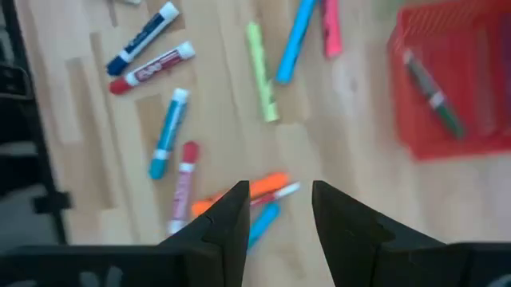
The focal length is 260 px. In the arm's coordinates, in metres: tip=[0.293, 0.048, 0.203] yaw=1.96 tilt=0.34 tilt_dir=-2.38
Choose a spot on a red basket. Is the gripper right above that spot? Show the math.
Red basket: pixel (451, 32)
Where the gripper would land: (287, 152)
Gap right in the image ≈ 0.186 m
Gap up in the image ≈ 0.141 m
Image right, in the arm's axes = (cos(yaw), sin(yaw)) = (cos(1.96), sin(1.96)) = (-0.379, 0.925)
Image up, in the arm's axes = (-sin(yaw), cos(yaw)) = (-0.925, -0.379)
Move = gap right * image right + gap up * image up = 0.186 * (-0.379, 0.925) + 0.141 * (-0.925, -0.379) = (-0.201, 0.119) m
New position = tip + move = (0.293, 0.048) + (-0.201, 0.119) = (0.092, 0.167) m
Distance to move = sqrt((-0.201)^2 + 0.119^2) = 0.234 m
Lined up (within 0.02 m)? 0.234 >= 0.02, so no
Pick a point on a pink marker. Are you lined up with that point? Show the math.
Pink marker: pixel (190, 147)
Where the gripper would land: (287, 152)
Gap right in the image ≈ -0.119 m
Gap up in the image ≈ 0.005 m
Image right, in the arm's axes = (cos(yaw), sin(yaw)) = (cos(1.96), sin(1.96)) = (-0.379, 0.925)
Image up, in the arm's axes = (-sin(yaw), cos(yaw)) = (-0.925, -0.379)
Move = gap right * image right + gap up * image up = -0.119 * (-0.379, 0.925) + 0.005 * (-0.925, -0.379) = (0.040, -0.112) m
New position = tip + move = (0.293, 0.048) + (0.040, -0.112) = (0.333, -0.064) m
Distance to move = sqrt(0.040^2 + (-0.112)^2) = 0.119 m
Lined up (within 0.02 m)? 0.119 >= 0.02, so no
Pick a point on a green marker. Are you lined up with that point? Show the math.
Green marker: pixel (254, 35)
Where the gripper would land: (287, 152)
Gap right in the image ≈ -0.040 m
Gap up in the image ≈ 0.140 m
Image right, in the arm's axes = (cos(yaw), sin(yaw)) = (cos(1.96), sin(1.96)) = (-0.379, 0.925)
Image up, in the arm's axes = (-sin(yaw), cos(yaw)) = (-0.925, -0.379)
Move = gap right * image right + gap up * image up = -0.040 * (-0.379, 0.925) + 0.140 * (-0.925, -0.379) = (-0.114, -0.090) m
New position = tip + move = (0.293, 0.048) + (-0.114, -0.090) = (0.179, -0.042) m
Distance to move = sqrt((-0.114)^2 + (-0.090)^2) = 0.145 m
Lined up (within 0.02 m)? 0.145 >= 0.02, so no
